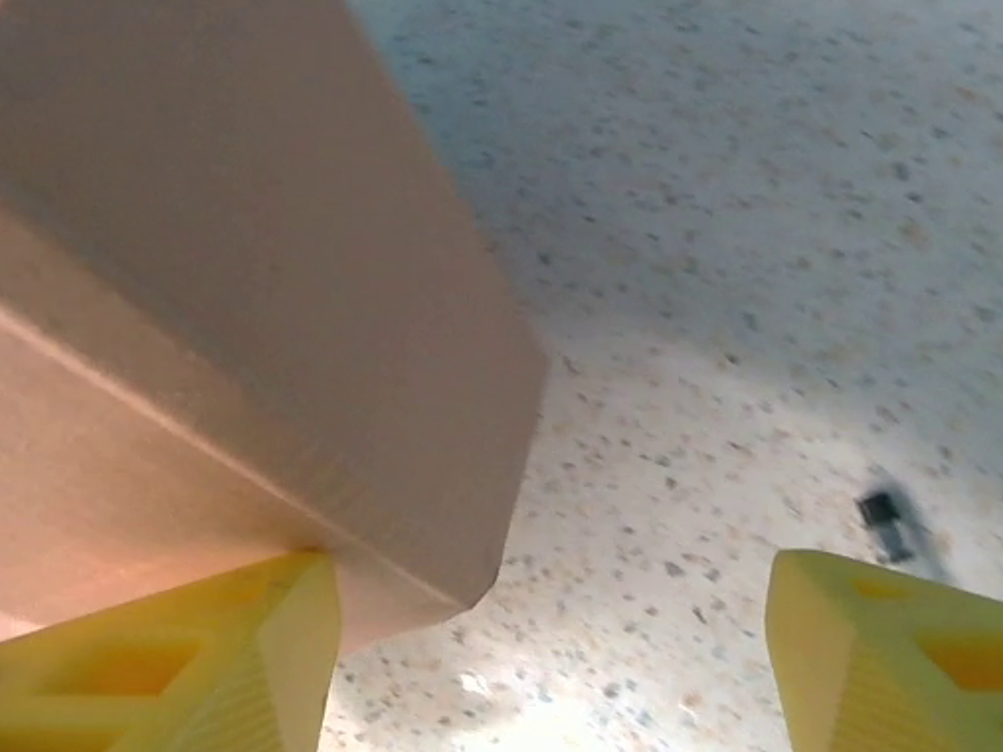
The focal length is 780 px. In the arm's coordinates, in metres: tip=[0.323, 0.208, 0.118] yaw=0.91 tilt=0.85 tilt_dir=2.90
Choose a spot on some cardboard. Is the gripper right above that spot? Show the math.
Cardboard: at (216, 333)
Where the gripper would land: (739, 560)
Offset right in the image ≈ -0.013 m
Offset up in the image ≈ 0.024 m
Image right, in the arm's axes = (cos(yaw), sin(yaw)) = (cos(0.91), sin(0.91)) = (0.614, 0.790)
Image up, in the arm's axes = (-sin(yaw), cos(yaw)) = (-0.790, 0.614)
Move = offset right × image right + offset up × image up = -0.013 × (0.614, 0.790) + 0.024 × (-0.790, 0.614) = (-0.027, 0.004) m
New position = tip + move = (0.323, 0.208) + (-0.027, 0.004) = (0.296, 0.212) m
Length of the move = √((-0.027)² + 0.004²) = 0.027 m
Lined up (within 0.02 m)? 0.027 ≥ 0.02, so no
